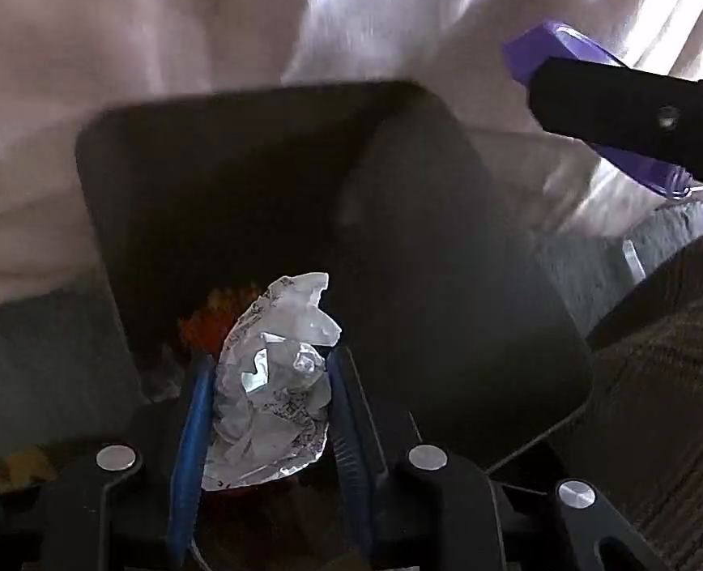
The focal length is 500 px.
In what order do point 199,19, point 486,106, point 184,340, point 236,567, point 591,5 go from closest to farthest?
point 236,567 → point 199,19 → point 591,5 → point 486,106 → point 184,340

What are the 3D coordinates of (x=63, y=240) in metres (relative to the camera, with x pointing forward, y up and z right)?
(0.225, 0.021, -0.147)

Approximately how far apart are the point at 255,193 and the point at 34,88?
14.9 centimetres

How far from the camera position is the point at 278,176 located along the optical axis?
277 mm

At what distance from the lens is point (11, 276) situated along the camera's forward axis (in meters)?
0.226

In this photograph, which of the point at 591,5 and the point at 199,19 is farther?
the point at 591,5

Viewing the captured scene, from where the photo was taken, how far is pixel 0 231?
19.4 centimetres

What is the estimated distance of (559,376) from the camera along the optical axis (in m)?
0.213

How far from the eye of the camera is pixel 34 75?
0.468 ft

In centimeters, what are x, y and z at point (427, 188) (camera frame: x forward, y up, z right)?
(27.3, 5.3, 4.3)

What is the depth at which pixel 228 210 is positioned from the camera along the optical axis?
0.285 m

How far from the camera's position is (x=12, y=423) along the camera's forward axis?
0.299 metres

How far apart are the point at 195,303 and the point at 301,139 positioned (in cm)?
15.4

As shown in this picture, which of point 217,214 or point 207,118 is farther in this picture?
point 217,214

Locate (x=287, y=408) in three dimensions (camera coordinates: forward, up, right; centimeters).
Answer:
(11.5, -2.9, -1.5)

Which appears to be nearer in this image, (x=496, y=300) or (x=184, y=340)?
(x=496, y=300)

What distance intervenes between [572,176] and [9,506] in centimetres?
36.5

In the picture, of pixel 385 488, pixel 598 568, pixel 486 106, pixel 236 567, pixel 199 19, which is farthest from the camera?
pixel 486 106

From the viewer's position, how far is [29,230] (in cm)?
20.5

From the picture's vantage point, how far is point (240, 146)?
23.8 centimetres

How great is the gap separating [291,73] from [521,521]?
0.642 ft

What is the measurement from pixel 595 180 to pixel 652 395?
0.615ft

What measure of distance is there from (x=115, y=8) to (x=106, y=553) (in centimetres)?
16.1
